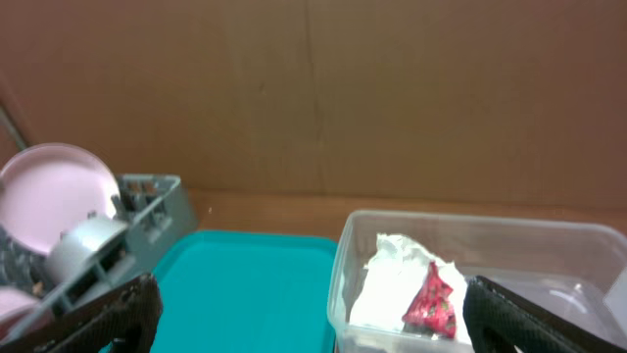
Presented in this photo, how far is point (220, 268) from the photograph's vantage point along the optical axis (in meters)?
0.52

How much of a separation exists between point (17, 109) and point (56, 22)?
307 mm

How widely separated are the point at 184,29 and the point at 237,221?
0.37 meters

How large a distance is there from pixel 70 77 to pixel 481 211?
89.5cm

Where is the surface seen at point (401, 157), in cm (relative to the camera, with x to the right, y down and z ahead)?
(16.9, -3.3, 59.5)

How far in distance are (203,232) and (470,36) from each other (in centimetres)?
54.3

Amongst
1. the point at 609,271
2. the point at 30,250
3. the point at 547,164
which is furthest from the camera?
the point at 547,164

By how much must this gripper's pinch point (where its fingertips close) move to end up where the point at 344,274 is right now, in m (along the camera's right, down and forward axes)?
(0.040, 0.081, 0.279)

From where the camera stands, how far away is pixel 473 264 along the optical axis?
17.79 inches

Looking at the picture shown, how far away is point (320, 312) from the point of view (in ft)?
1.40

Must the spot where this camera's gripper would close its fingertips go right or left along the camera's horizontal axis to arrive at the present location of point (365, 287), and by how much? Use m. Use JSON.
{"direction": "right", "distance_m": 0.076}

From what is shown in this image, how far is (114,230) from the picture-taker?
0.44 metres

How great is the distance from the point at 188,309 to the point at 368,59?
47.1 cm

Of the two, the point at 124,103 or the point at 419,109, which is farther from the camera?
the point at 124,103

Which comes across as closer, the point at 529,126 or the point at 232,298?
the point at 232,298

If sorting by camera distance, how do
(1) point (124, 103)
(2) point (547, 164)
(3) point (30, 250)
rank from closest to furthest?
1. (3) point (30, 250)
2. (2) point (547, 164)
3. (1) point (124, 103)

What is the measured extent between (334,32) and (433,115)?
21.5cm

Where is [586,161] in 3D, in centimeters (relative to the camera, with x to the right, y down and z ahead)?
(45.5, -2.3, 52.0)

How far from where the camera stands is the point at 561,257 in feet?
1.35

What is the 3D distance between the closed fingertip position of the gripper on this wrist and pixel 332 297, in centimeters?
24.5

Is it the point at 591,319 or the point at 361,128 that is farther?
the point at 361,128

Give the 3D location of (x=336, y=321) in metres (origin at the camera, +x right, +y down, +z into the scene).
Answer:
(0.025, 0.139, 0.301)

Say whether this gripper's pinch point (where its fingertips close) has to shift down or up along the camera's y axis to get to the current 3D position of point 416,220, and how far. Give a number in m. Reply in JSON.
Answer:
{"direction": "down", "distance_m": 0.026}

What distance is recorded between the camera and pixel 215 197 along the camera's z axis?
2.357ft

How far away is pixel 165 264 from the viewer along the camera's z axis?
20.48 inches

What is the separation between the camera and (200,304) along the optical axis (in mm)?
455

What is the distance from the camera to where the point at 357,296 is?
433 mm
